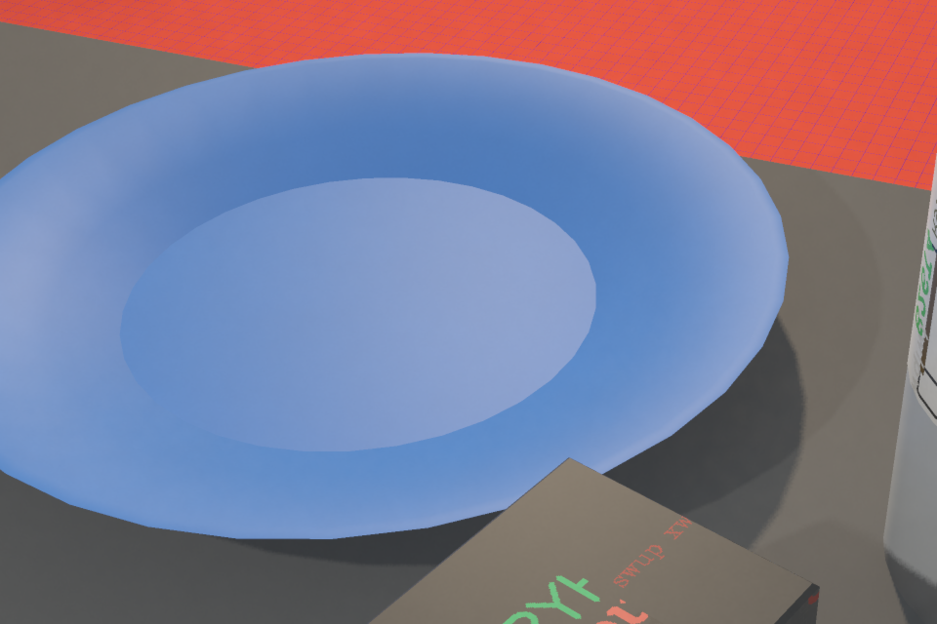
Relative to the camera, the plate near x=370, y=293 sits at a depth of 14 inches.
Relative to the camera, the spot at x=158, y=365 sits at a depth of 13 inches.
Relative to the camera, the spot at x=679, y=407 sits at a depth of 11 inches.
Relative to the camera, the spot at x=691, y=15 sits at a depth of 95 inches.
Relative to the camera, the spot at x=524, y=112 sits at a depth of 15 inches.
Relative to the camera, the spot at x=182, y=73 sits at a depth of 18 inches.
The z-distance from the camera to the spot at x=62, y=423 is 12 inches.
